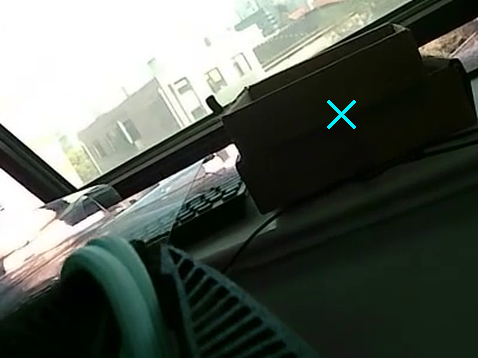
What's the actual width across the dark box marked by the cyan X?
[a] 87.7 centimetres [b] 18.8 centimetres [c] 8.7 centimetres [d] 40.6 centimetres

c

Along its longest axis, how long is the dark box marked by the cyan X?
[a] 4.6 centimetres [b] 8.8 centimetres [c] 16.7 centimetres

c

